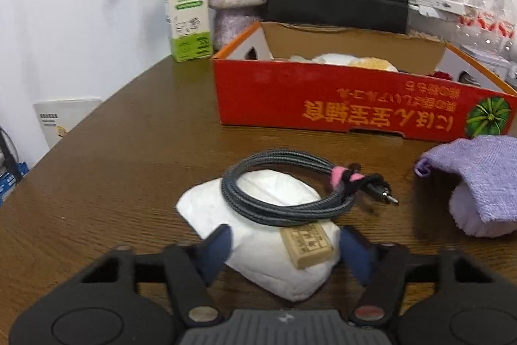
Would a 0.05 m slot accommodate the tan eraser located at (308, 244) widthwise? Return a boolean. true
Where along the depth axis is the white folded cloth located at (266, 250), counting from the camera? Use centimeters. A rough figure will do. 16 cm
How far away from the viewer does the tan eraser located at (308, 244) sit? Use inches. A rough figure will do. 6 in
